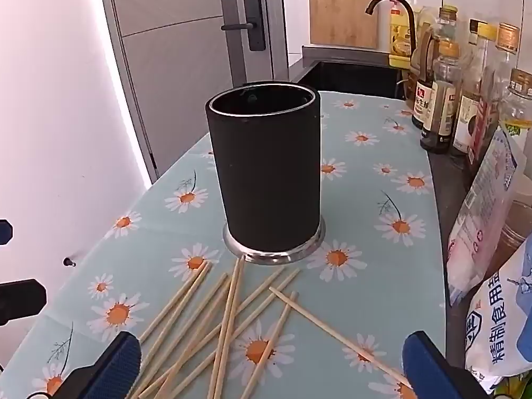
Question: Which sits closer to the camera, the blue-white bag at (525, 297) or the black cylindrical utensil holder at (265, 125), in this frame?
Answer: the blue-white bag

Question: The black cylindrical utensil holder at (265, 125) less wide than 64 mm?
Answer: no

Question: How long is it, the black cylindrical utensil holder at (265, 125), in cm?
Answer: 19.6 cm

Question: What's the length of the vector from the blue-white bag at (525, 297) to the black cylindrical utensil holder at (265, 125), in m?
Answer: 0.244 m

